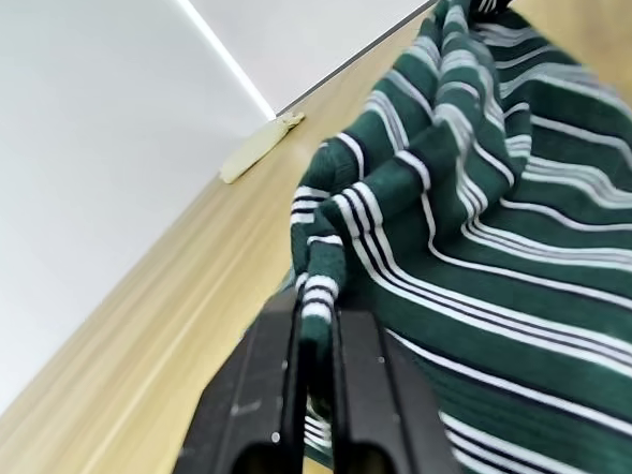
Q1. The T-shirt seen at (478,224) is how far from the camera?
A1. ~4.4 inches

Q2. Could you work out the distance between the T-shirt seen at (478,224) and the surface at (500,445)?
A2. ~2.6 inches

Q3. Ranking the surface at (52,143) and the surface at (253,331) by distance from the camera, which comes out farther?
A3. the surface at (52,143)

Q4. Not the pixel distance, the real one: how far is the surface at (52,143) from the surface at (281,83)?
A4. ~22.5 inches

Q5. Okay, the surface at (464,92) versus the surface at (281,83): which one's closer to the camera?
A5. the surface at (464,92)

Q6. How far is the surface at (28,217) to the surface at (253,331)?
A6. ~24.5 inches

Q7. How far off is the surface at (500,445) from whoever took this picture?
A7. ~2.7 inches

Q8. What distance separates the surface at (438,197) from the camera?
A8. ~4.0 inches

